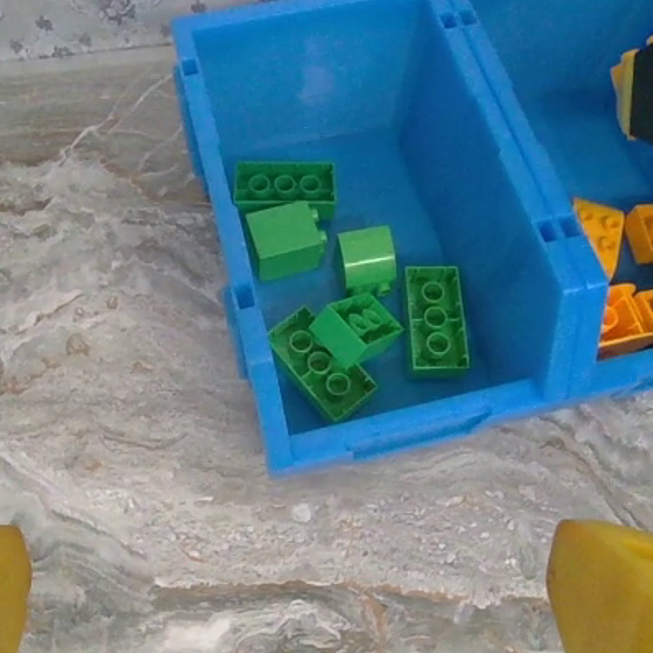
What's the left-right separation from the fingertips to the green lego at (339, 390)? In centimetres, please. right by 3.1
Distance, please: fingertips to the green brick at (354, 328). In centimetres, please. Just the number. 26.2
Find the gripper-frame vertical offset from the pointing axis to the blue tray at (453, 89). In centimetres, please. up by 3.3
Would a 10 cm advance of the TCP along its approach vector fall short of the blue tray at (453, 89)? Write 1 for yes and 0 for no. 1
To grab the blue tray at (453, 89), do I steer left or right? right
